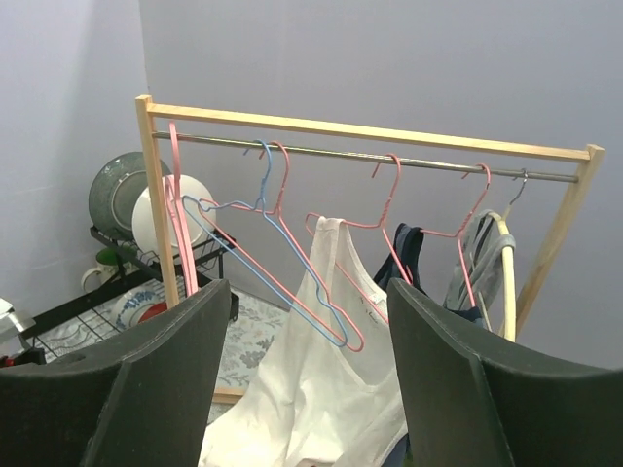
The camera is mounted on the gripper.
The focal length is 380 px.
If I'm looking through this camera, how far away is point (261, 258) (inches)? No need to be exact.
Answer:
Its depth is about 42 inches.
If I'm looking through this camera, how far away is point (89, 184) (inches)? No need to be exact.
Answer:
Its depth is about 37 inches.
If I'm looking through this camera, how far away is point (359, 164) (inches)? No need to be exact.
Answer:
Its depth is about 32 inches.
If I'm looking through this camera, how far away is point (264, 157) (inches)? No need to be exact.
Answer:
Its depth is about 36 inches.
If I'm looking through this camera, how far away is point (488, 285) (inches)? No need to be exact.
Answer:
Its depth is about 21 inches.
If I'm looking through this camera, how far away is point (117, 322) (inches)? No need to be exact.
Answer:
Its depth is about 34 inches.
